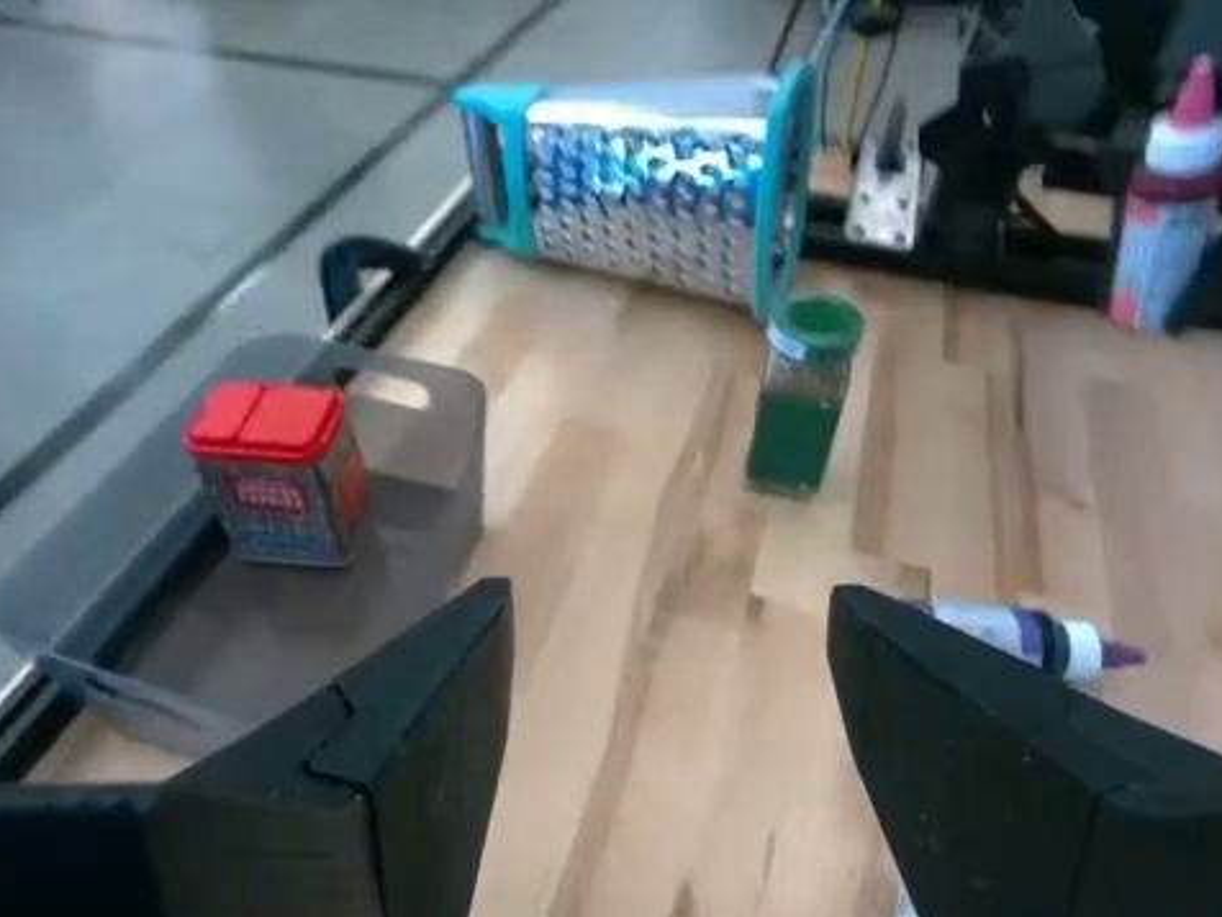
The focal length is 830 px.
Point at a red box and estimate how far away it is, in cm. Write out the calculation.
Pixel: (268, 437)
Opposite edges: (201, 475), (363, 475)
Size in the image = 363 - 201 = 162 px
Real size ~ 7.2 cm
Depth = focal length * real size / size in the image = 830 * 7.2 / 162 = 36.9 cm
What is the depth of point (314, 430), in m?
0.372
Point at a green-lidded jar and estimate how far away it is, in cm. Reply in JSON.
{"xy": [815, 330], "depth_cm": 40.0}
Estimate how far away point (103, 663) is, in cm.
37.3
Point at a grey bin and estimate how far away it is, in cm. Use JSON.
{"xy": [188, 638], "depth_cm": 39.5}
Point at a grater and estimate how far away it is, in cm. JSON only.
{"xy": [637, 178], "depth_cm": 53.1}
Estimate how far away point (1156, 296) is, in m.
0.382
